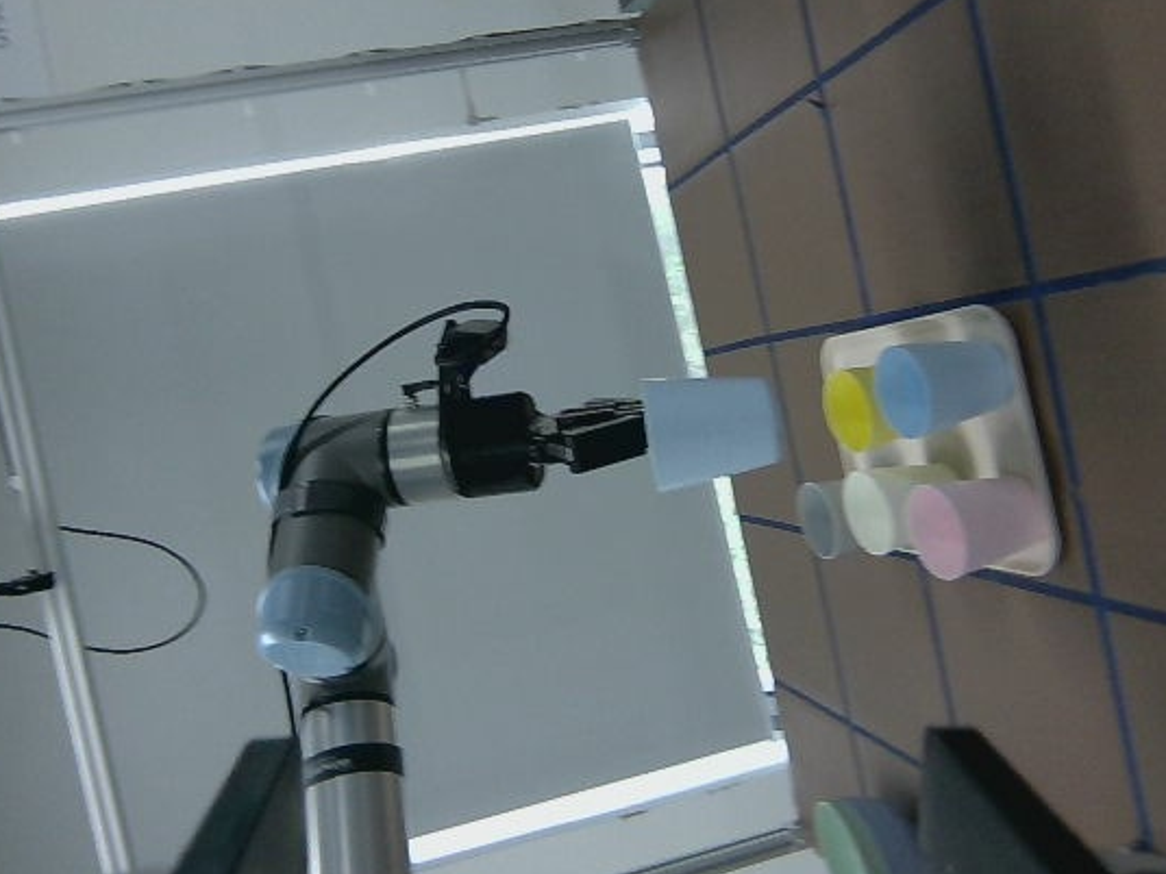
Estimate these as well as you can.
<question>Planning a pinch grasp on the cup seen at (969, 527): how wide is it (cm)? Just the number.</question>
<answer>6.5</answer>
